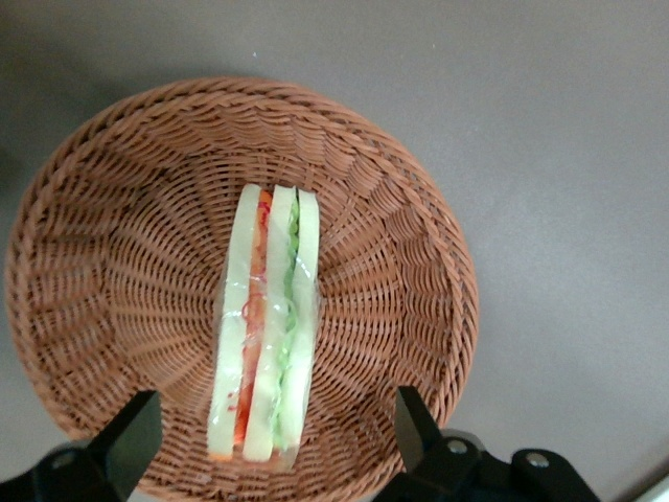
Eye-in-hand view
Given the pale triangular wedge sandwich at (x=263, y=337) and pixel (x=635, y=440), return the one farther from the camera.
Pixel (x=635, y=440)
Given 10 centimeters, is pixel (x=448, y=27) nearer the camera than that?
No
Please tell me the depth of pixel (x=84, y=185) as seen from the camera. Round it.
24 centimeters
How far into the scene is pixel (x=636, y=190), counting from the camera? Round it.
28 centimeters
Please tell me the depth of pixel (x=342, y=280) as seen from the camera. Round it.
28 centimeters
